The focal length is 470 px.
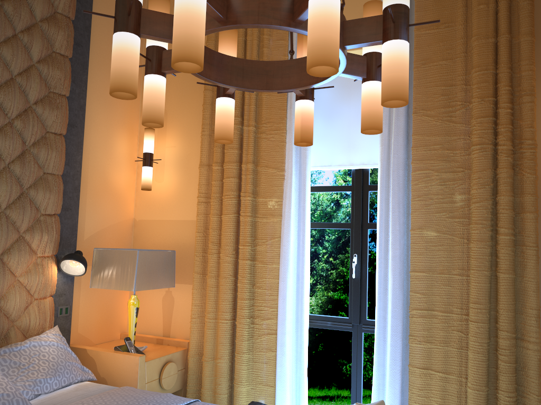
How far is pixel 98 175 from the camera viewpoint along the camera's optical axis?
12.6 feet

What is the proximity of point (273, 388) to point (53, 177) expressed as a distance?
2.21 metres

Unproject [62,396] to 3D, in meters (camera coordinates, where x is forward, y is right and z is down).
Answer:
(2.84, -1.27, 1.12)

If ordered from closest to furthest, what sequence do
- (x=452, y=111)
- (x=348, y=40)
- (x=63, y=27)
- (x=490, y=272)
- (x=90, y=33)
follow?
(x=348, y=40) < (x=490, y=272) < (x=452, y=111) < (x=63, y=27) < (x=90, y=33)

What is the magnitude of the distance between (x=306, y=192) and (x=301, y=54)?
4.91 feet

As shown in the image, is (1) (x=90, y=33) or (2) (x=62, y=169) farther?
(1) (x=90, y=33)

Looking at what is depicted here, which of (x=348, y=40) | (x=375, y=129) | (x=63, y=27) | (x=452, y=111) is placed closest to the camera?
(x=348, y=40)

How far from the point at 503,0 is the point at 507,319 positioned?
2.00m

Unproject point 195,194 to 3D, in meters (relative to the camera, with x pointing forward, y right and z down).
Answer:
(4.02, -0.64, -0.15)

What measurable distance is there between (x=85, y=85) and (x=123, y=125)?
1.80 ft

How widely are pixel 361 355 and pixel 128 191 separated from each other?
2.42 m

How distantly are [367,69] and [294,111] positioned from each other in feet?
5.64

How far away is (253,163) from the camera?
3.63m

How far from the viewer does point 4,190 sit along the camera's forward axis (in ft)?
9.74

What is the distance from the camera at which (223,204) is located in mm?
3649

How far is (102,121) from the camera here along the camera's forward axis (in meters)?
3.89

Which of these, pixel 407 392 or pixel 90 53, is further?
pixel 90 53

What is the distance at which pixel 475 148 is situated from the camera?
2.97 meters

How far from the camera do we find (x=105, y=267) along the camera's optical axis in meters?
3.45

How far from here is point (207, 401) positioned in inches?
140

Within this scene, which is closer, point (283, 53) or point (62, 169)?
point (62, 169)

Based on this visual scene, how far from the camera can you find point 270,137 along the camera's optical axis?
3602 millimetres

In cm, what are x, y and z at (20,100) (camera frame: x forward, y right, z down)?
(308, -164, -73)
